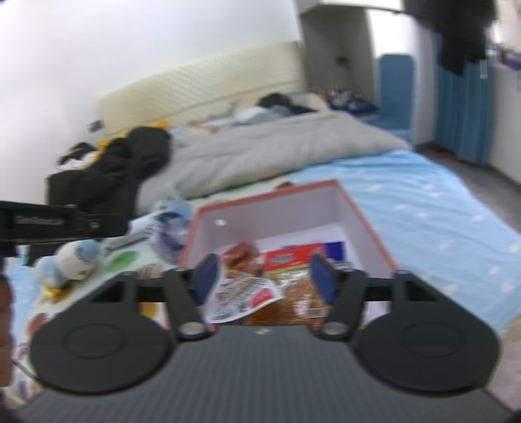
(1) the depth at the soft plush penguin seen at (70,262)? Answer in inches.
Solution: 18.5
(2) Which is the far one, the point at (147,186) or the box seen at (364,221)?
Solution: point at (147,186)
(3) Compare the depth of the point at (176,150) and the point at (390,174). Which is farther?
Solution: point at (176,150)
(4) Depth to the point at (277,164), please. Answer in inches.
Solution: 30.6
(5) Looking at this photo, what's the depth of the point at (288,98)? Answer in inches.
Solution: 60.9
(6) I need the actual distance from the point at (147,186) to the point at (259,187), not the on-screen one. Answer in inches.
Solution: 15.2
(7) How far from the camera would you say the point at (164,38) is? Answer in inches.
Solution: 61.2
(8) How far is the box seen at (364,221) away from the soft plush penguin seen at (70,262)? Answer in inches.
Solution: 27.1
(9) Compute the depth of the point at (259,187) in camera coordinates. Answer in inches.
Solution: 30.1
